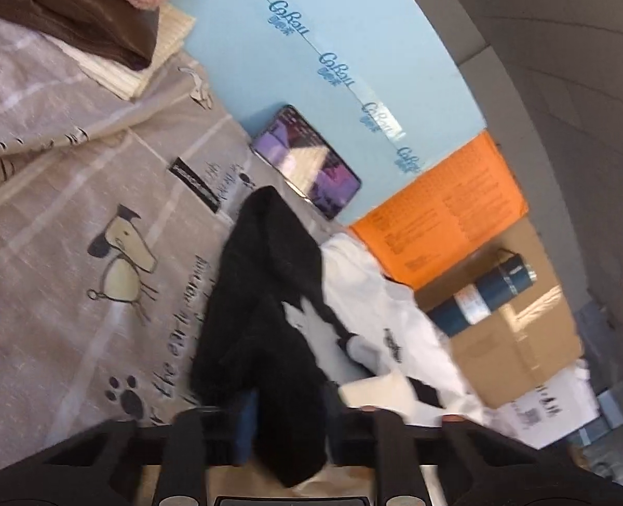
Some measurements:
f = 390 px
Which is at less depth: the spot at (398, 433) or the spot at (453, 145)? Comparing the spot at (398, 433) and the spot at (453, 145), the smaller distance from the camera belongs to the spot at (398, 433).
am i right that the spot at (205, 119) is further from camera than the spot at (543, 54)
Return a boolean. False
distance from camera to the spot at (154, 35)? The range from the camera to the spot at (154, 35) is 24.1 centimeters.
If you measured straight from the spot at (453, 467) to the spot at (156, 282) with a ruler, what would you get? As the crow flies, the spot at (453, 467) to the spot at (156, 282) is 14.5 centimeters.
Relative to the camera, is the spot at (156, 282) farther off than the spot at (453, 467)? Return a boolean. True
